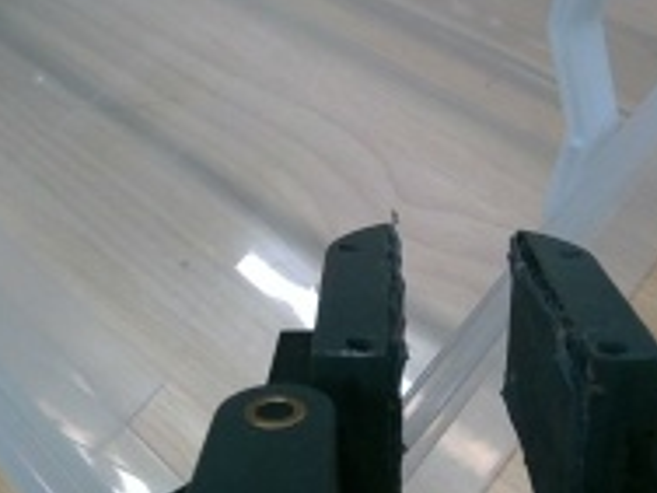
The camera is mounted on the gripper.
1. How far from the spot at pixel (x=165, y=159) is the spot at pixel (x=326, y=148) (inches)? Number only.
2.3
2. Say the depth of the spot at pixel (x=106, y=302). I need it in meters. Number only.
0.250
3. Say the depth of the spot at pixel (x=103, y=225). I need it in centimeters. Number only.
26.6
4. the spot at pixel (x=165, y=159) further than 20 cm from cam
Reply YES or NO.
YES
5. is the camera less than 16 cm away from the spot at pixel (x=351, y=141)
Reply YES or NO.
NO
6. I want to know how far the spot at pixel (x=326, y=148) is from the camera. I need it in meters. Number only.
0.262
